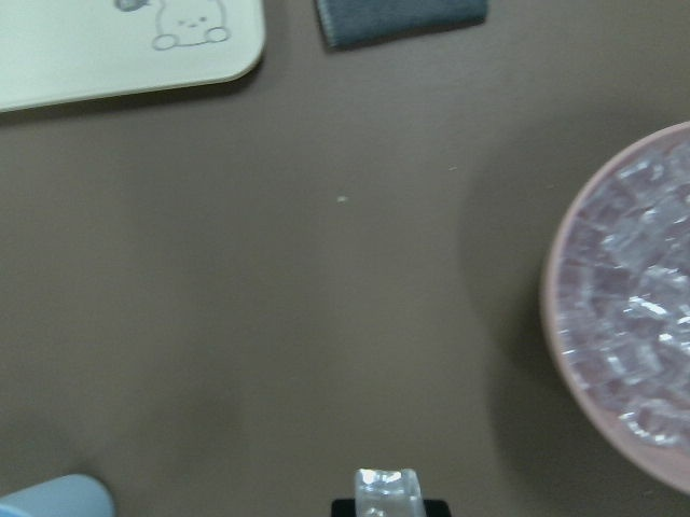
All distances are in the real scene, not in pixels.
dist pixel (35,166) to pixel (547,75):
393 mm.
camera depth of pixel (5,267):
380 mm.
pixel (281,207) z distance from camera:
370 mm.
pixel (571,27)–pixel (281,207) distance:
251 mm.
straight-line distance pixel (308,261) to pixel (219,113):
132 mm.
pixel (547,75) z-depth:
364 mm.
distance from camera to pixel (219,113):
379 mm.
